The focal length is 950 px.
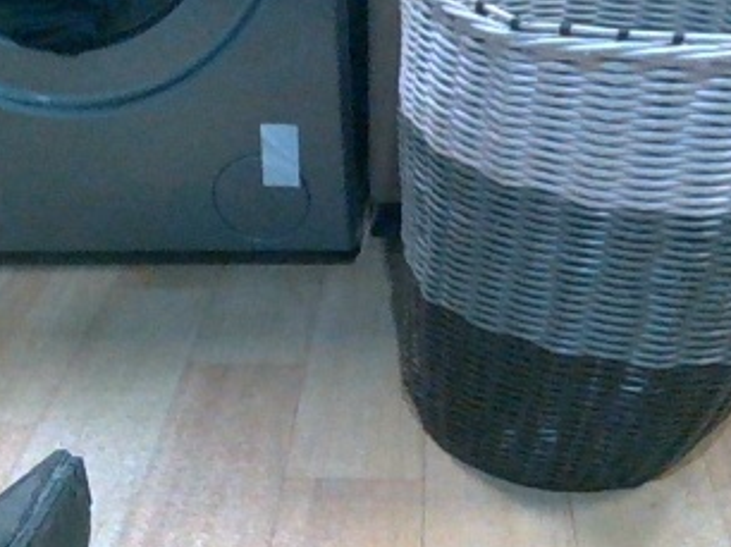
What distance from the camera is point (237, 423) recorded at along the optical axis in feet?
3.089

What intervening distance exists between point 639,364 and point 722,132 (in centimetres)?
20.7

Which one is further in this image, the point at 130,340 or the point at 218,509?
the point at 130,340

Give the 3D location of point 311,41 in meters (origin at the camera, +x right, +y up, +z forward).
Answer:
(-0.054, 0.234, 0.959)

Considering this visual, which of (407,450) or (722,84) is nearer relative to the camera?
(722,84)

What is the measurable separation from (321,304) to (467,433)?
28.6 centimetres

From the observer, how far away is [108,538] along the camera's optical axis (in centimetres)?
81.7

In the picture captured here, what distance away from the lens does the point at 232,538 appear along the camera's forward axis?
0.820m

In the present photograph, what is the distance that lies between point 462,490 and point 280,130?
42.1 centimetres

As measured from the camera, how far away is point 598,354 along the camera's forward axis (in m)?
0.751

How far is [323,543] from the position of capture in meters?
0.813

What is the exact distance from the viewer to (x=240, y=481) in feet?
2.875

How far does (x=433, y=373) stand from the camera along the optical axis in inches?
34.39

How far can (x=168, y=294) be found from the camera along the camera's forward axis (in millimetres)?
1109

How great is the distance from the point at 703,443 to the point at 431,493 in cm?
26.5

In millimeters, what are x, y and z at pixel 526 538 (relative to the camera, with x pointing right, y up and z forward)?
(137, -226, 812)

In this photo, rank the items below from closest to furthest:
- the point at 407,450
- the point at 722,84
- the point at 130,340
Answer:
the point at 722,84, the point at 407,450, the point at 130,340

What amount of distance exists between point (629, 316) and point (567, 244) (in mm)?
77

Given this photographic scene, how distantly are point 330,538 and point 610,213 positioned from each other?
0.366 meters

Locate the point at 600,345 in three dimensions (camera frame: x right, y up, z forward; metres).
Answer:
(0.184, -0.056, 0.744)

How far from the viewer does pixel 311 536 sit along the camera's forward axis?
0.818 metres

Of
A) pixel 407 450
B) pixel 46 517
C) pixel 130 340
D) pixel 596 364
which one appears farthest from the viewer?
pixel 130 340
